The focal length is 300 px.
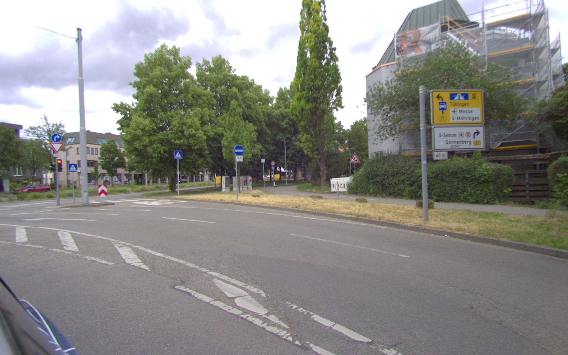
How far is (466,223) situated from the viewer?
7.41 metres

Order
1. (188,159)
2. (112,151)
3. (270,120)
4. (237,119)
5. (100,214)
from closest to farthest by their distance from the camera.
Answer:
(100,214)
(237,119)
(188,159)
(270,120)
(112,151)

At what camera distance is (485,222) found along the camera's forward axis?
294 inches

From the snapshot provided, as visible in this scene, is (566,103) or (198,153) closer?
(566,103)

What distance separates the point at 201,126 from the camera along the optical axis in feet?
105

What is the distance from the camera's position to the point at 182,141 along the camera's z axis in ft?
85.9

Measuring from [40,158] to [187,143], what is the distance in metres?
36.4

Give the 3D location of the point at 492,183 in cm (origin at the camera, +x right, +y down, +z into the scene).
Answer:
(940, 31, 1304)

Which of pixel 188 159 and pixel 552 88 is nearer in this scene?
pixel 552 88

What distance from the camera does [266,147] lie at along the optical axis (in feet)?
132

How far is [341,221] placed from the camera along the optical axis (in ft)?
31.3

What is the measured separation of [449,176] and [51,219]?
60.2 ft

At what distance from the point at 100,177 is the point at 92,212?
6438cm

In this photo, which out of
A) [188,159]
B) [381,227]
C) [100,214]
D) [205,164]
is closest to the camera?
[381,227]

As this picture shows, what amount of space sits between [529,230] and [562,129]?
18.0 m

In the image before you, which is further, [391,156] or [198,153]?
[198,153]

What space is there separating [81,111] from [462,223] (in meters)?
22.5

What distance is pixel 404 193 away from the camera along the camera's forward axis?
16.7m

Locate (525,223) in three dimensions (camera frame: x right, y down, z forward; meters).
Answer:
(6.37, 1.18, 7.65)

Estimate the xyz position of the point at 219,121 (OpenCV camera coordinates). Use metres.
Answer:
(-6.17, -5.53, 30.29)

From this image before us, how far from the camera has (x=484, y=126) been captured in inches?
338

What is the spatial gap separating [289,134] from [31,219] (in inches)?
1209

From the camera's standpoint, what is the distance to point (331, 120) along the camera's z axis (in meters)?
25.1
